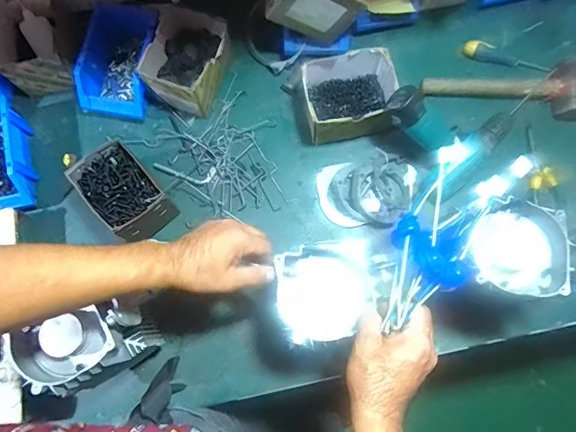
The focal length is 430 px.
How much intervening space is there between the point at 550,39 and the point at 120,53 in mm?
802

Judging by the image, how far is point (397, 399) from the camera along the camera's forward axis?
420 millimetres

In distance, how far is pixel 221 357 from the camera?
0.695 m

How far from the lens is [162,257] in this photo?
47.0 centimetres

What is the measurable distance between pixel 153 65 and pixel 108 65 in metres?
0.133

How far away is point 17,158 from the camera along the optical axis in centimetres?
71.9

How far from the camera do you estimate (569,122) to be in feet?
2.436

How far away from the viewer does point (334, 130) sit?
0.762 metres

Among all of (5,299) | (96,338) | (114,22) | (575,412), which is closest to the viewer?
(5,299)

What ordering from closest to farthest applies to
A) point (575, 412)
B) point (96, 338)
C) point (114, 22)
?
point (96, 338) → point (114, 22) → point (575, 412)

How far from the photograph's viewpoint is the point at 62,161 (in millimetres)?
776

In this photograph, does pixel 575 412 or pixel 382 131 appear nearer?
pixel 382 131

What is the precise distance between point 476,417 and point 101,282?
1.350 m

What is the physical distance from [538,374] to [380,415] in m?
1.220

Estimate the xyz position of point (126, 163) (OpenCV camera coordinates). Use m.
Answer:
(-0.261, -0.085, 0.698)

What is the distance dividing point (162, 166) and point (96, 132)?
0.141 m

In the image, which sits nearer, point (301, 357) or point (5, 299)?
point (5, 299)

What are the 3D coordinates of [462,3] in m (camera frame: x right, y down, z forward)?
(0.320, -0.390, 0.794)

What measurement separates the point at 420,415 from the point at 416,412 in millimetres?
15

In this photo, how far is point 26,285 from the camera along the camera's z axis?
1.227 ft

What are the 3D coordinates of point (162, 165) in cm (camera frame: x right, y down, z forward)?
(-22.7, -9.1, 78.0)

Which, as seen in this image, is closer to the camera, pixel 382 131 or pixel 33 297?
pixel 33 297

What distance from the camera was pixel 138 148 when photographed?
0.785 meters
